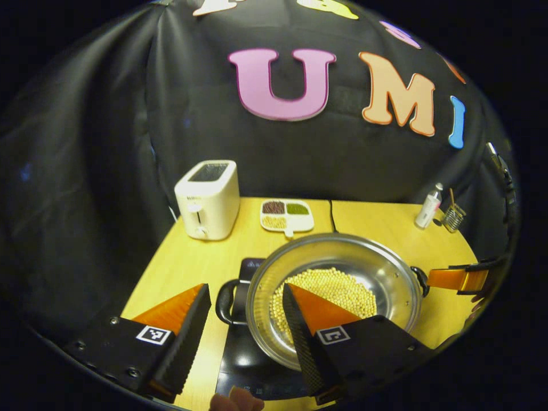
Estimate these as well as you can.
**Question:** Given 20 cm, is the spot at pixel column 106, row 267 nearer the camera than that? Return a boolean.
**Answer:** false

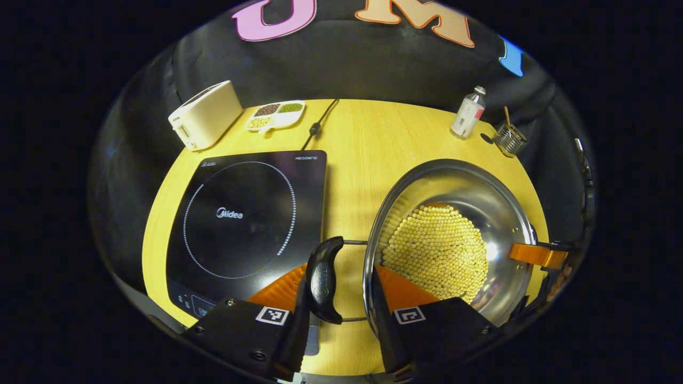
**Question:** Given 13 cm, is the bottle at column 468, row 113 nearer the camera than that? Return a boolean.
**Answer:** false

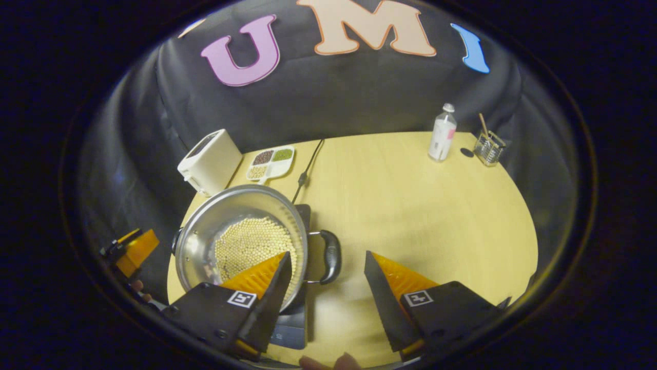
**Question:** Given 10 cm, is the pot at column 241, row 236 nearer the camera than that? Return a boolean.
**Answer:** false

